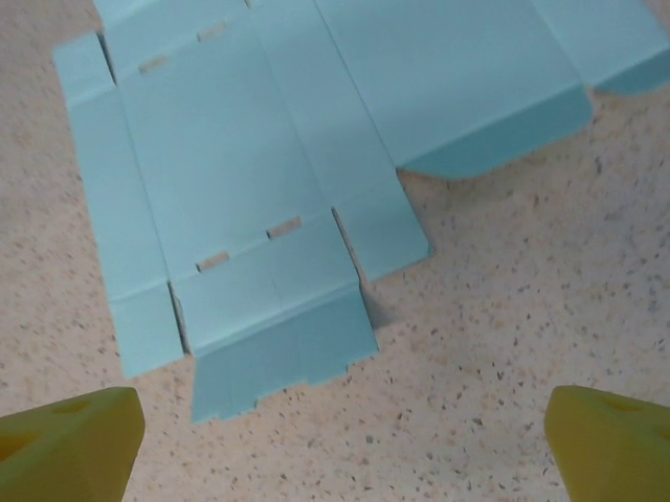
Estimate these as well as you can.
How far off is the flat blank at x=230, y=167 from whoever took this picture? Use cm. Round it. 24 cm.
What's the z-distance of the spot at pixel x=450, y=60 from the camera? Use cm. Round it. 22 cm.
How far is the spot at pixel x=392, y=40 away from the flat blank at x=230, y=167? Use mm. 117 mm.
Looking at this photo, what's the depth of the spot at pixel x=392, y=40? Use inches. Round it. 9 in.
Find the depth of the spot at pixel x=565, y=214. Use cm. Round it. 19 cm.
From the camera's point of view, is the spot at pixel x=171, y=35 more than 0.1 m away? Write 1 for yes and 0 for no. 1
